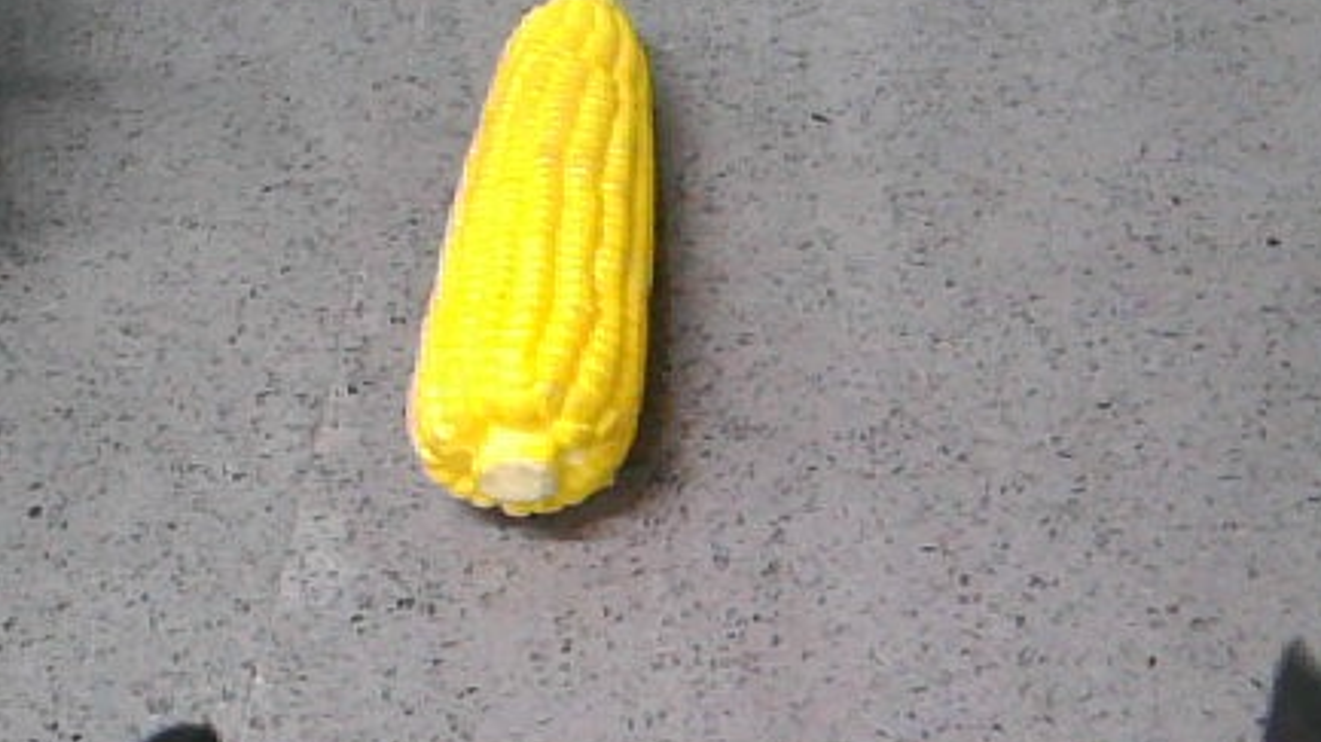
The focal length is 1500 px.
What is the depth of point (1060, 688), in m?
0.31
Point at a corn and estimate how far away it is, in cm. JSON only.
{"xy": [535, 322], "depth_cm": 31.9}
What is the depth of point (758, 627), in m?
0.32
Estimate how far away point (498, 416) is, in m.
0.31
